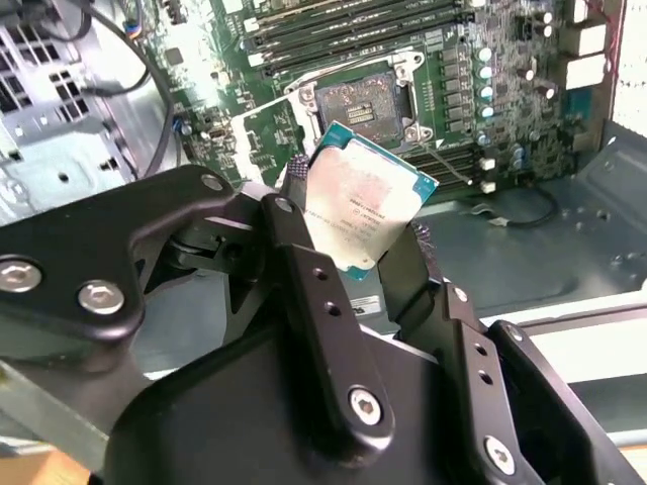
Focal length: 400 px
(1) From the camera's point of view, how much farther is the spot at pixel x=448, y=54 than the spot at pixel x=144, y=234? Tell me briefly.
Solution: The spot at pixel x=448, y=54 is 196 mm farther back.
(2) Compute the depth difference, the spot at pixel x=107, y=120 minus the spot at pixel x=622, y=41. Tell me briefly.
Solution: About 85 mm.
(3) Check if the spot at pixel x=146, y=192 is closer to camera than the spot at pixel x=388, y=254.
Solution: yes
